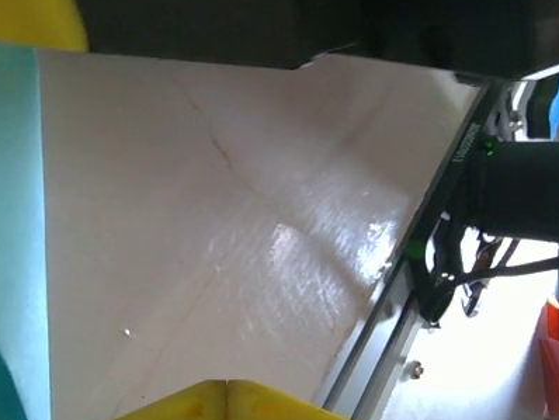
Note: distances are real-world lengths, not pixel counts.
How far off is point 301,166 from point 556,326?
615mm

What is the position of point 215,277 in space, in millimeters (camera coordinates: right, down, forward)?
(-20, 21, 171)

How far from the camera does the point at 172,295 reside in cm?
15.5

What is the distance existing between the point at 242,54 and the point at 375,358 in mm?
234

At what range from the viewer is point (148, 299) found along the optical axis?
0.147 metres

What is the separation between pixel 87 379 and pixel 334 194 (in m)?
0.131

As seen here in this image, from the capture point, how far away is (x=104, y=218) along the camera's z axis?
132 mm

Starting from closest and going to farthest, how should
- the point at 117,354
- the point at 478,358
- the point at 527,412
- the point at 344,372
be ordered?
the point at 117,354, the point at 344,372, the point at 478,358, the point at 527,412

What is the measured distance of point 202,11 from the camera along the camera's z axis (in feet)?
0.252

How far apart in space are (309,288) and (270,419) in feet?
0.477

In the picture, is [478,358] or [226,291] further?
[478,358]

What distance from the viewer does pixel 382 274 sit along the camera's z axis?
283mm

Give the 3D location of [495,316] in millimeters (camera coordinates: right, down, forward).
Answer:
(182, 91, 492)

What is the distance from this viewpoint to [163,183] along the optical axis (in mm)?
149

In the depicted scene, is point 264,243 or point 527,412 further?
point 527,412

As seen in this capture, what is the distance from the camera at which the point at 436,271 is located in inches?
12.79

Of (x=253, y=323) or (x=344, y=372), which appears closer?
(x=253, y=323)

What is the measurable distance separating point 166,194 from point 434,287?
216 mm

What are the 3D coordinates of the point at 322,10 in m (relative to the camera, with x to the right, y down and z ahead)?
(0.007, -0.032, 0.089)

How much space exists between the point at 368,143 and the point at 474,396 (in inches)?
11.42

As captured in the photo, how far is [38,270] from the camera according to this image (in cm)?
11.7

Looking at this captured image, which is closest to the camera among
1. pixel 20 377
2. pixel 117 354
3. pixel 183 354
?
pixel 20 377

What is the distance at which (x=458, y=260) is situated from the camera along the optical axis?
1.114 ft
